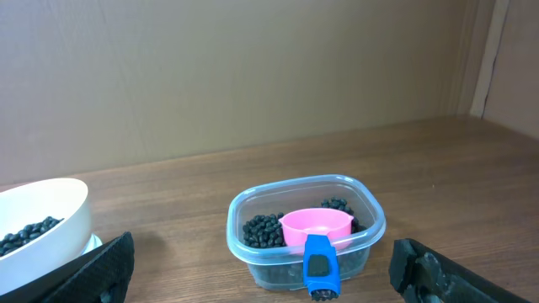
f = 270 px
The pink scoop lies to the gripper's right.
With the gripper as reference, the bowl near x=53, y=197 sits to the left.
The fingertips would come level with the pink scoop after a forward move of 7.1 inches.
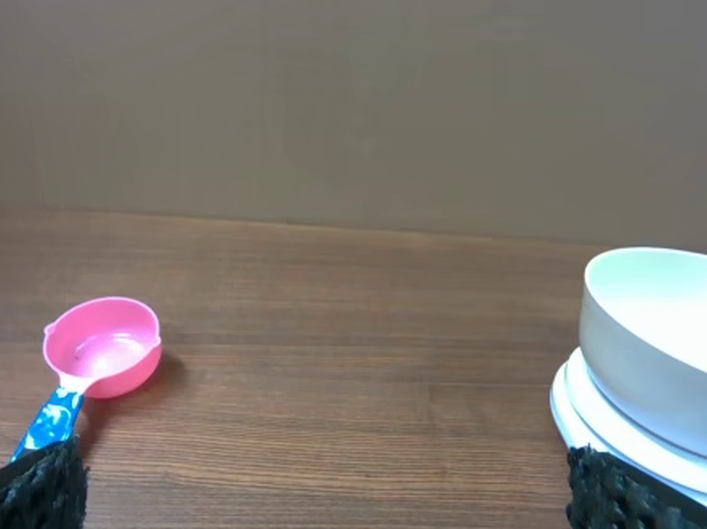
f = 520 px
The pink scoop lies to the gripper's left.
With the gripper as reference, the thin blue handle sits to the left.
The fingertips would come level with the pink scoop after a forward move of 9.6 inches.
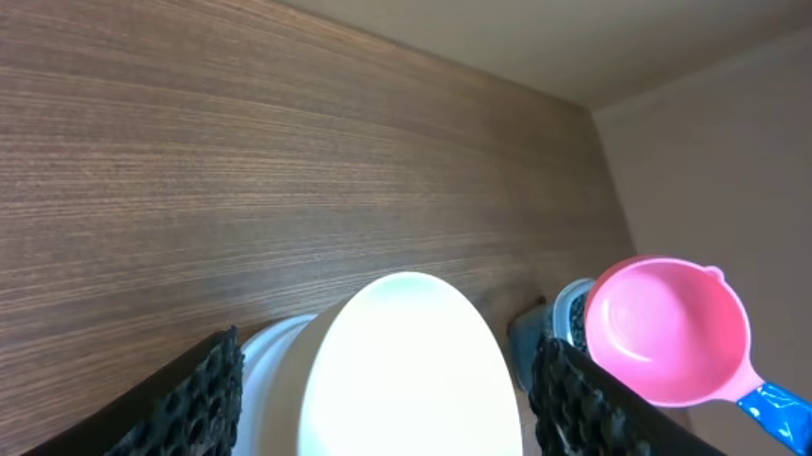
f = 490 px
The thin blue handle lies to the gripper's right.
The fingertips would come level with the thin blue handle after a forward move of 3.4 inches.
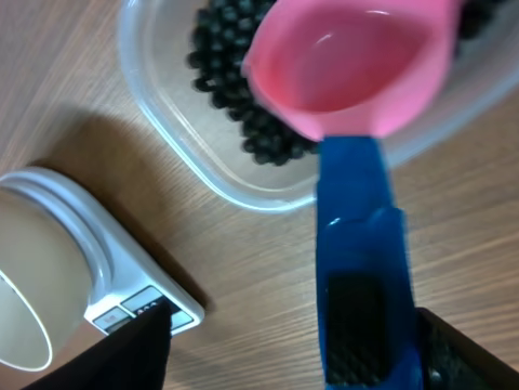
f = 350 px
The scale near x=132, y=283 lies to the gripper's left.
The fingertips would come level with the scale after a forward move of 7.5 inches.
